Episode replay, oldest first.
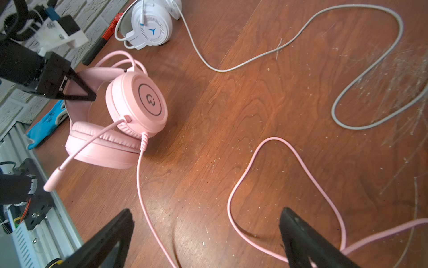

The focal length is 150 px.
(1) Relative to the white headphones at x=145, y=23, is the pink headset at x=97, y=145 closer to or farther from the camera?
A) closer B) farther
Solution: A
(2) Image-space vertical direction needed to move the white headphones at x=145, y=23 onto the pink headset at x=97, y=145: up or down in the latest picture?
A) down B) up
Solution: A
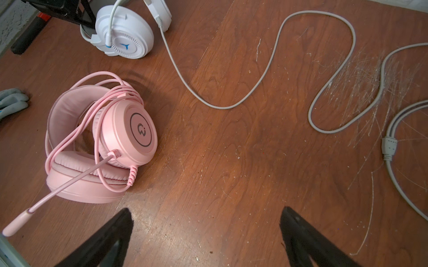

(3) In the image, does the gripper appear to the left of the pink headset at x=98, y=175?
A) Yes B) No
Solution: B
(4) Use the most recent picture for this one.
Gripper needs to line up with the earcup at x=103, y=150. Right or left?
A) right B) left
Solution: B
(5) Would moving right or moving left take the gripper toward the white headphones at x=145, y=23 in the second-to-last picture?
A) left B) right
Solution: A
